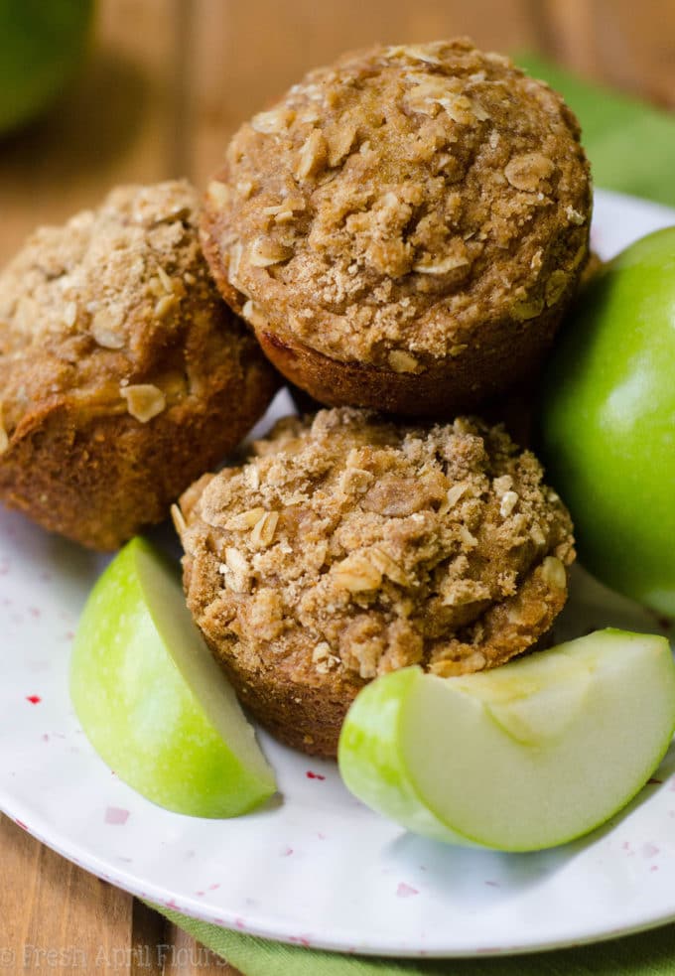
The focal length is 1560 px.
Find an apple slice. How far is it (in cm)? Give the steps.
Pixel: (162, 695)
Edge pixels: (104, 572), (219, 816)
Size in pixels = √((219 - 104)² + (816 - 572)²) = 270 px
Actual size ≈ 5.2 cm
Depth = focal length × actual size / size in pixels = 1560 × 5.2 / 270 = 30.0 cm
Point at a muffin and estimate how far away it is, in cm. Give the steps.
Pixel: (367, 560)
Edge pixels: (189, 605), (564, 512)
Size in pixels = √((564 - 189)² + (605 - 512)²) = 386 px
Actual size ≈ 7.2 cm
Depth = focal length × actual size / size in pixels = 1560 × 7.2 / 386 = 29.1 cm
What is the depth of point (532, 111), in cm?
30.4
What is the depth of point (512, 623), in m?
0.290
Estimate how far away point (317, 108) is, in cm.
30.2
